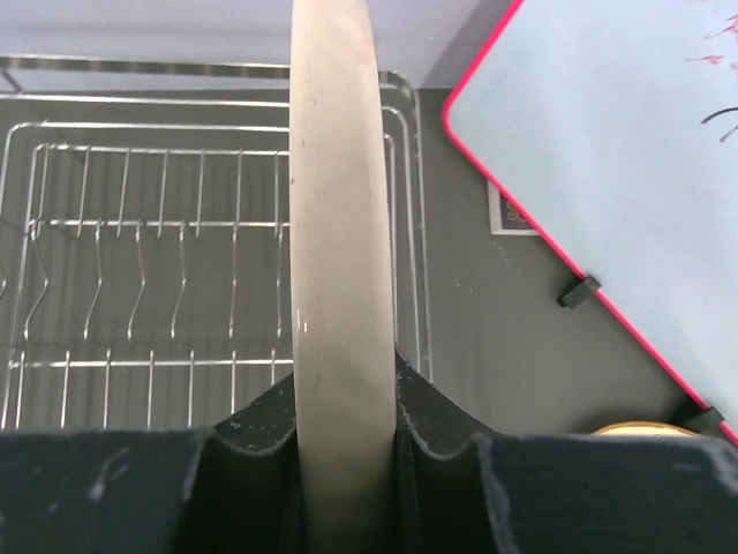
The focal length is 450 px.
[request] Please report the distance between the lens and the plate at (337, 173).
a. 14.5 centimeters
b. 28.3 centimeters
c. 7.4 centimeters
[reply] c. 7.4 centimeters
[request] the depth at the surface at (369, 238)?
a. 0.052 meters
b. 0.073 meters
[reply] b. 0.073 meters
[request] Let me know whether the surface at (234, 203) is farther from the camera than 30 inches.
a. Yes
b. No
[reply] b. No
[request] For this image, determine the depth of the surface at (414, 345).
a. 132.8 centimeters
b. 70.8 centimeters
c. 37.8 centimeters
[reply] c. 37.8 centimeters
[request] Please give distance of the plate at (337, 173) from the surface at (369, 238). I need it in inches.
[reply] 0.5 inches
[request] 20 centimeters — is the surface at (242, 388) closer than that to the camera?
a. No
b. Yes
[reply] a. No
